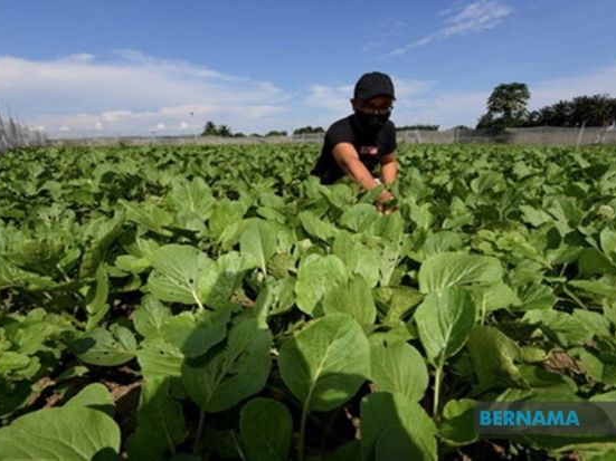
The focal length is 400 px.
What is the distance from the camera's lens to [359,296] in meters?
0.87

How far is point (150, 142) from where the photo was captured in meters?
44.9

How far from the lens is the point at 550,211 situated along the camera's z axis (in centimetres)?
171

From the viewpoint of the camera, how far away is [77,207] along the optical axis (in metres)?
2.62

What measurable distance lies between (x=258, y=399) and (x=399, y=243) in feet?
2.70

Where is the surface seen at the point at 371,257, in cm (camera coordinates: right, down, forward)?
(18, 8, 114)

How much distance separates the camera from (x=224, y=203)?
5.32ft

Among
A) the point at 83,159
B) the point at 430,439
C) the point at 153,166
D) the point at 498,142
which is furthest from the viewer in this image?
the point at 498,142

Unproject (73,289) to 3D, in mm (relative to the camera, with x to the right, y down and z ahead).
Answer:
(-674, 171, 1173)

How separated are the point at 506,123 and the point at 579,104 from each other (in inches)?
673

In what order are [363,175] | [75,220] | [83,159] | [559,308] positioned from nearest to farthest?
[559,308], [75,220], [363,175], [83,159]

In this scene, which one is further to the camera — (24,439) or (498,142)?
(498,142)

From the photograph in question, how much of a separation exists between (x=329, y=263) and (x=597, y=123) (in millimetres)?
93050

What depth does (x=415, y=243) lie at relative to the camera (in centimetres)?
134

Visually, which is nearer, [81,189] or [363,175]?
[81,189]

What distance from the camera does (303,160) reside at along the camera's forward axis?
7.57m

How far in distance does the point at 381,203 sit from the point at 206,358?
179 cm

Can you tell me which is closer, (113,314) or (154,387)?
(154,387)

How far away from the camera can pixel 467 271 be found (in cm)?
103

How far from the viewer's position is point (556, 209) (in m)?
1.69

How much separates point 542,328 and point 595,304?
0.47 meters

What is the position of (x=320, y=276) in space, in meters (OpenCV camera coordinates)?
(0.03, 0.12, 1.00)

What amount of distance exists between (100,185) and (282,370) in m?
2.82
